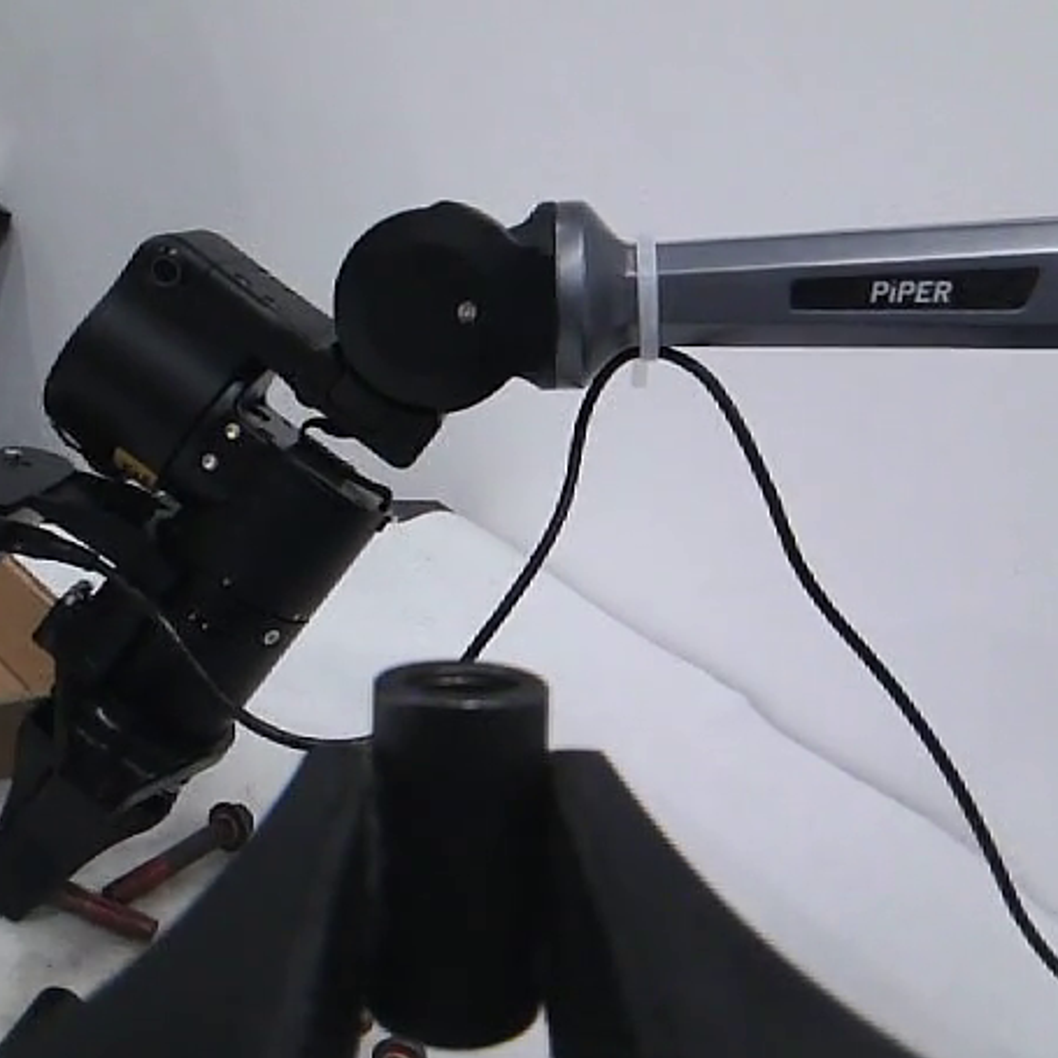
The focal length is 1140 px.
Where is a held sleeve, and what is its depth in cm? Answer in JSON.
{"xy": [459, 849], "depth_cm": 10.4}
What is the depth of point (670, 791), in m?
0.669
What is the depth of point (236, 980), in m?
0.074
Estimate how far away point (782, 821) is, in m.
0.691
